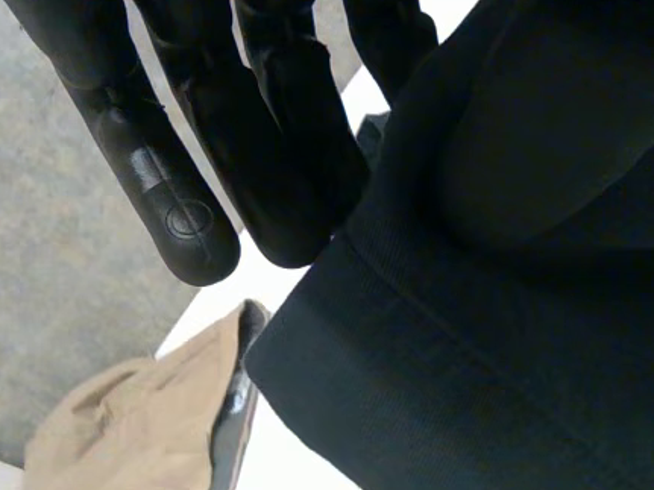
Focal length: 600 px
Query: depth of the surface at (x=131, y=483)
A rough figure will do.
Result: 49 cm.
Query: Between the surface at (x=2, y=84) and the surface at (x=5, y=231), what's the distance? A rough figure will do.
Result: 16 cm.
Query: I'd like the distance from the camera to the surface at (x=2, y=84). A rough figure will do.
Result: 64 cm.
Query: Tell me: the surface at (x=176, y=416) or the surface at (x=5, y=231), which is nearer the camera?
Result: The surface at (x=176, y=416).
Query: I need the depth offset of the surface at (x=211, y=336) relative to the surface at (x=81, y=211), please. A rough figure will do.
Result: -14 cm.
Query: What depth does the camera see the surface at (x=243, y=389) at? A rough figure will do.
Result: 49 cm.
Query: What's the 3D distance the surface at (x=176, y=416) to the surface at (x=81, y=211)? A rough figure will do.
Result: 30 cm.
